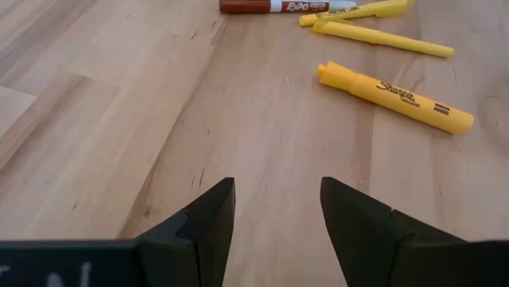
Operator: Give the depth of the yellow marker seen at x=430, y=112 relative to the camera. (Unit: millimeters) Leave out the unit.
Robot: 196
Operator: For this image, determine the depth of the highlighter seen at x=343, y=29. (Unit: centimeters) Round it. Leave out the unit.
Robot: 24
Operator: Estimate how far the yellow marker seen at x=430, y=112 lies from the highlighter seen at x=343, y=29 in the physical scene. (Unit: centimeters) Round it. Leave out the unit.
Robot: 11
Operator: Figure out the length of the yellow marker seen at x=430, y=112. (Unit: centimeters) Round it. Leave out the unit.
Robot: 12
